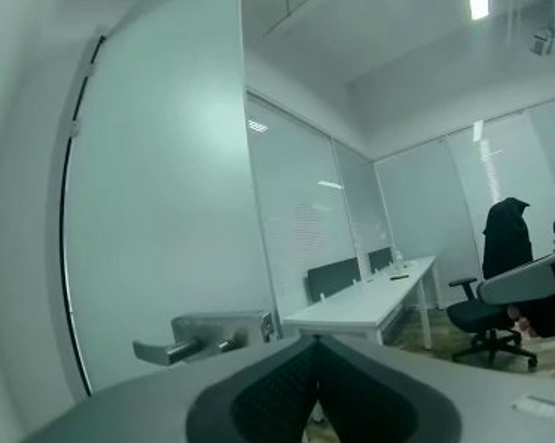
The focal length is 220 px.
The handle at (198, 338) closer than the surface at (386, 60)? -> yep
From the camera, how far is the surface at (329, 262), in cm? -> I'd say 175.4 centimeters.
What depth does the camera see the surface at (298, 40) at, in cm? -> 229.0 centimeters or so.
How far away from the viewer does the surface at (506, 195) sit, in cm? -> Estimated at 183.2 centimeters.
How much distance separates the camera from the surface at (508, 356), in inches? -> 37.4 inches.
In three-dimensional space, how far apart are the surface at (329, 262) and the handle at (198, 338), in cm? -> 158.0 centimeters or so.
